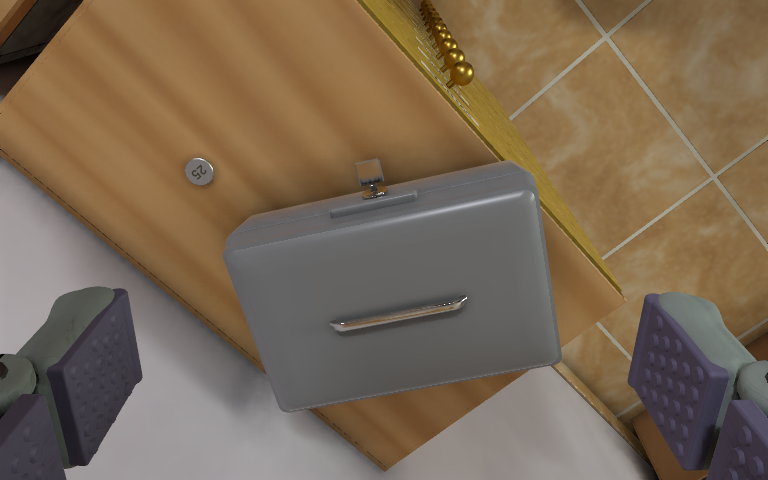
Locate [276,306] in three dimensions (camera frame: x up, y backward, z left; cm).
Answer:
(-5.3, -51.3, 8.6)

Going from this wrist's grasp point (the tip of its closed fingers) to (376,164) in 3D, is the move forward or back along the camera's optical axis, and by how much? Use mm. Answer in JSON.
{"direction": "forward", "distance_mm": 375}

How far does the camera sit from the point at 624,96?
4.533 ft

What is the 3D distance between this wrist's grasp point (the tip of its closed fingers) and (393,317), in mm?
370

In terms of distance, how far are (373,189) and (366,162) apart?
0.023m

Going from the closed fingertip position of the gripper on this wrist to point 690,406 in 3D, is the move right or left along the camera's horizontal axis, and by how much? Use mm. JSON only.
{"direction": "right", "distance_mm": 54}

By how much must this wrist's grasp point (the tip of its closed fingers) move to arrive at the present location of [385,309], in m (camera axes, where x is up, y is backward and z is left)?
(-0.035, -0.374, -0.001)

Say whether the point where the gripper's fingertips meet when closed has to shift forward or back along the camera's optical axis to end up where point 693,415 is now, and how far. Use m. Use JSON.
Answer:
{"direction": "back", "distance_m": 0.024}

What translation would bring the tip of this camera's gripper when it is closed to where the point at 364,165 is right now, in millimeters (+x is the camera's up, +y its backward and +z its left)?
(79, -375, 16)

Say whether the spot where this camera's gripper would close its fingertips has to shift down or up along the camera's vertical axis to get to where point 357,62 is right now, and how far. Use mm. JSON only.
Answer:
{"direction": "up", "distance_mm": 161}

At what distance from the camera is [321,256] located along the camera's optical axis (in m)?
0.494

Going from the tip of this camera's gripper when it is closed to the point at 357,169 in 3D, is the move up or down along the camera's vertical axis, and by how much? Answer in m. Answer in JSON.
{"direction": "up", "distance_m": 0.076}

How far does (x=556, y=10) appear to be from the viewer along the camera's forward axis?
1.312 m

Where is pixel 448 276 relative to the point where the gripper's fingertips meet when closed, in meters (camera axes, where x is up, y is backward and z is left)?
(-0.008, -0.361, -0.049)

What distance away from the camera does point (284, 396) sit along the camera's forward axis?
1.808 feet

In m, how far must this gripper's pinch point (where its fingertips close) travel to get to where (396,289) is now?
0.367

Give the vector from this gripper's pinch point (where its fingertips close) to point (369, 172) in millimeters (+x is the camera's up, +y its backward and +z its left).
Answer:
(74, -378, 12)

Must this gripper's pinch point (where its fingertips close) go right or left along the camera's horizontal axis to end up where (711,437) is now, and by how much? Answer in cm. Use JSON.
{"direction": "right", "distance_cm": 5.8}

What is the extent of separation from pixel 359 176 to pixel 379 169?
1.7 cm

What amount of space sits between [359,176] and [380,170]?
0.018 metres
